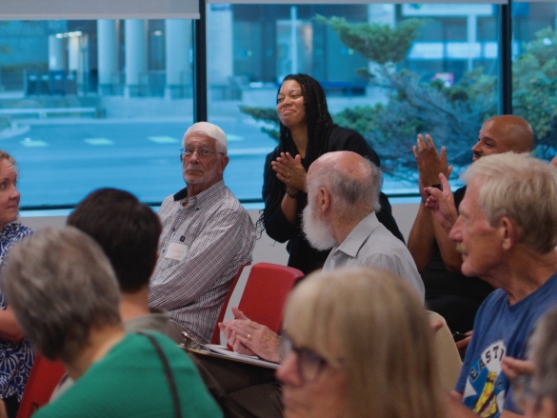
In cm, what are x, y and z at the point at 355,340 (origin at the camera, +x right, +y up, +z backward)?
(11, -20, -232)

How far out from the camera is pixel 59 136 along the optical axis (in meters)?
10.6

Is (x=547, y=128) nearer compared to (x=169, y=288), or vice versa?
(x=169, y=288)

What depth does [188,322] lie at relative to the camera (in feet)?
21.3

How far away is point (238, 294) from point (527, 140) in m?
3.82

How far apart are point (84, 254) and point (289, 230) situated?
14.9 feet

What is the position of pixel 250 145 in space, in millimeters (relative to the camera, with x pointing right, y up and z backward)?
(-196, 452, -11021)

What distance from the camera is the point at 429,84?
1120 cm

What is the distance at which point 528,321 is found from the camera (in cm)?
339

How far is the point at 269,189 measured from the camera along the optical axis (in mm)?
7630

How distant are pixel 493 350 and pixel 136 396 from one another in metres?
1.31

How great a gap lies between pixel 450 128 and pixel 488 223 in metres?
7.78

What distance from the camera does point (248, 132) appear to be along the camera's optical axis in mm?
10982

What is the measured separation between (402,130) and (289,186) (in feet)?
14.0

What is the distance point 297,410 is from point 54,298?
47cm

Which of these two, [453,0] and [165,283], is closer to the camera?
[165,283]

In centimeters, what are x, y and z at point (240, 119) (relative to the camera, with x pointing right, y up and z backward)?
(-27, 63, -1091)

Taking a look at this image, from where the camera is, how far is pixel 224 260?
658 cm

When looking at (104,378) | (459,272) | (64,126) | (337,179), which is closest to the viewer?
(104,378)

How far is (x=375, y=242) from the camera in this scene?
5172 mm

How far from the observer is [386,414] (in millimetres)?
2321

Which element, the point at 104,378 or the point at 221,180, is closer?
the point at 104,378

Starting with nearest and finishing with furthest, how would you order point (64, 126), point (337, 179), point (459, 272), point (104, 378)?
point (104, 378)
point (337, 179)
point (459, 272)
point (64, 126)
